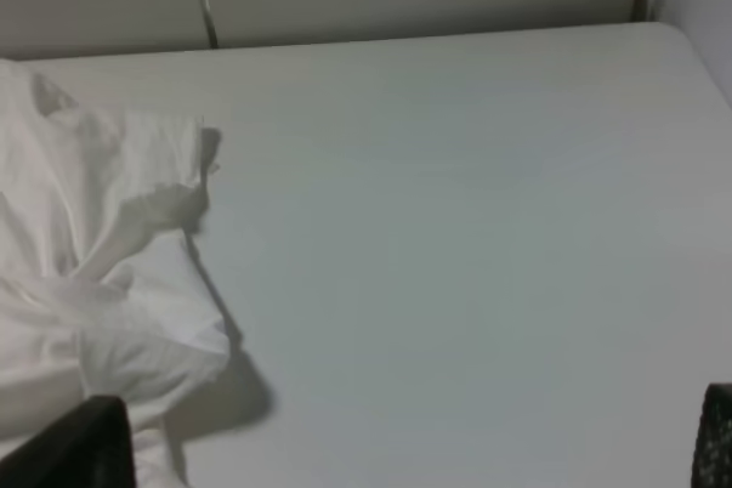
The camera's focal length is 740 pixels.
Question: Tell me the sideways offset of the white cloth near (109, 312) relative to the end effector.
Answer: Seen from the wrist camera, the white cloth is offset from the fingertips by 17.1 centimeters to the left.

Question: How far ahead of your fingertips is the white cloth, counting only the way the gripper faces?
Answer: In the gripper's forward direction, the gap from the tips to the white cloth measures 32.7 centimeters.

